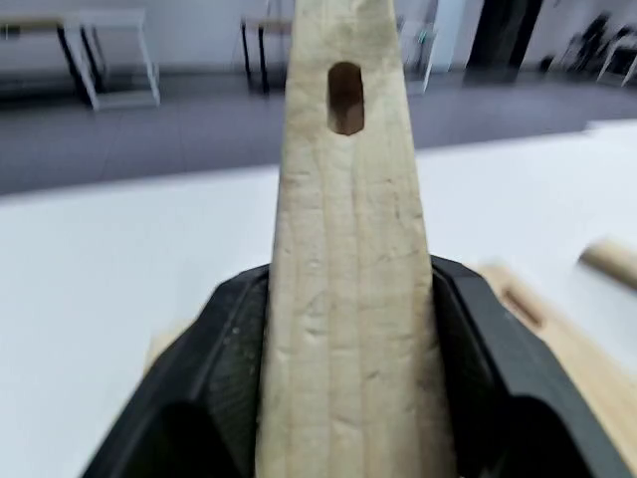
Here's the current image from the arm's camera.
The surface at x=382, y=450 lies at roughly 6.3 cm from the camera.
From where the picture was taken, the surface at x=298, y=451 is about 6.3 cm away.
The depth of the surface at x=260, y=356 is 7.1 cm.
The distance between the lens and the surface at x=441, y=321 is 6.9 cm.
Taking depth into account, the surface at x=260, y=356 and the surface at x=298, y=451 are 2.1 cm apart.
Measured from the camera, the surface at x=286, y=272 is 7.7 cm away.
